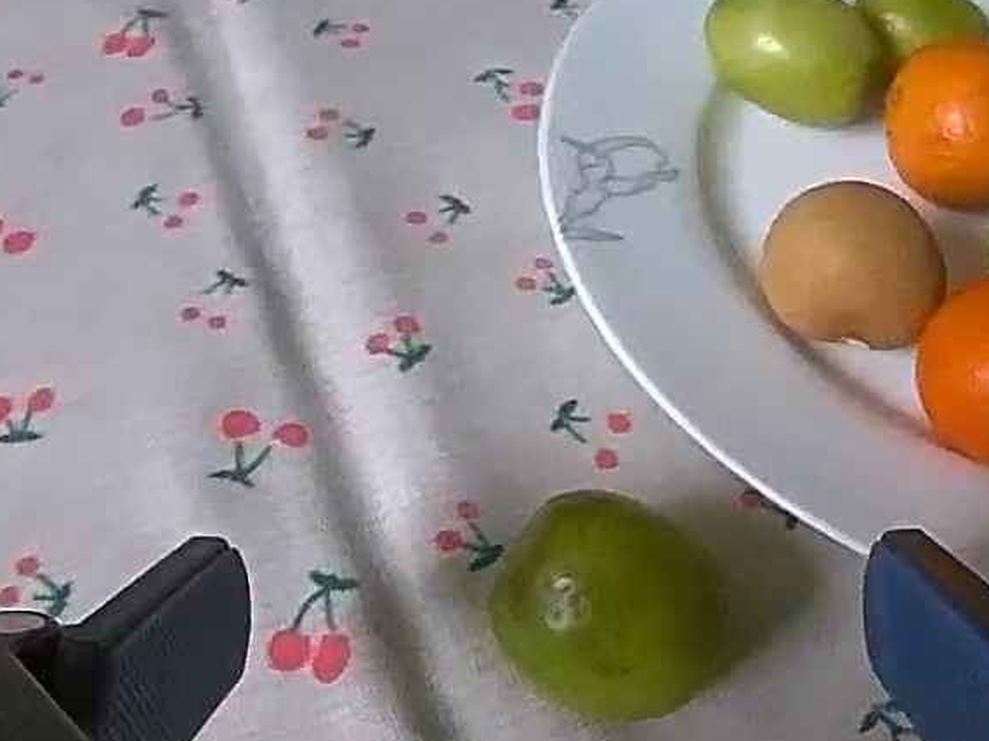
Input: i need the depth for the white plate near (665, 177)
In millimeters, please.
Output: 237 mm
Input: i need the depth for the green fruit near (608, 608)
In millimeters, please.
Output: 161 mm
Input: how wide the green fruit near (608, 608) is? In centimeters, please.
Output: 3.2 cm
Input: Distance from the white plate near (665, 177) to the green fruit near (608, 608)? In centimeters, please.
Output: 9.7 cm
